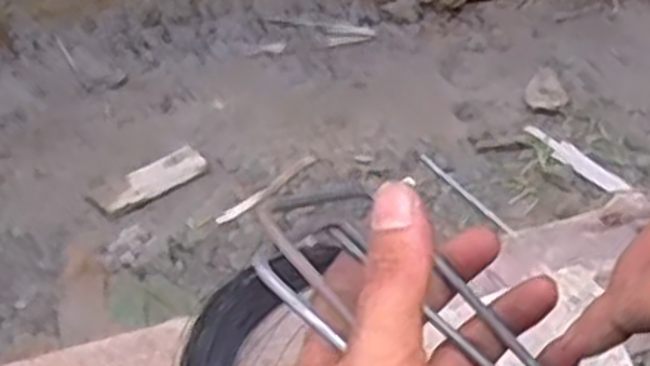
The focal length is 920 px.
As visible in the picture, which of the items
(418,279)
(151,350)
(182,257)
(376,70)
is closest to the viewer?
(418,279)

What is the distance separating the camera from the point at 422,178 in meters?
1.132

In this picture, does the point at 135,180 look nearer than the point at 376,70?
Yes

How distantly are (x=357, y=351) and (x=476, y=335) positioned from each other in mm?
95

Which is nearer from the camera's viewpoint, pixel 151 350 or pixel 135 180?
pixel 151 350

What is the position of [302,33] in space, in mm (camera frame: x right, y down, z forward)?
(-29, -215, 1373)

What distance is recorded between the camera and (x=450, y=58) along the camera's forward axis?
135.2 cm

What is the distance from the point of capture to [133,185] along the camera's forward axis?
1090mm

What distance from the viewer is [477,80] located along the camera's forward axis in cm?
130.7

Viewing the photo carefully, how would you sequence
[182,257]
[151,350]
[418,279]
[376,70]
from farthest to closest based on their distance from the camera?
[376,70] > [182,257] > [151,350] > [418,279]

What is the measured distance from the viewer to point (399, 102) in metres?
1.253

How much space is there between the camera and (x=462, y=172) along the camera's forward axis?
3.731 feet

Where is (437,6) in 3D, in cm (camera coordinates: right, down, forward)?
(17.4, -26.6, 141.6)

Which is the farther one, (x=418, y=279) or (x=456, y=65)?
(x=456, y=65)

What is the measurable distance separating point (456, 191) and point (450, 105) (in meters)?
0.184

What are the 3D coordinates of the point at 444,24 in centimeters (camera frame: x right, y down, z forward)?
(18.5, -23.9, 141.3)

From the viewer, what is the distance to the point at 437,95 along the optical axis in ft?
4.158

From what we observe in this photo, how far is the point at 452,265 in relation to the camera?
0.344m

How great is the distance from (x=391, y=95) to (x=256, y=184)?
0.259 metres

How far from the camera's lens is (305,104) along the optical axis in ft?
4.102

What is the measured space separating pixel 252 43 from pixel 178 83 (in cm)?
13.4

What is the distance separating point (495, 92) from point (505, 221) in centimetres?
27.8

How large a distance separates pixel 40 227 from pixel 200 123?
0.257m
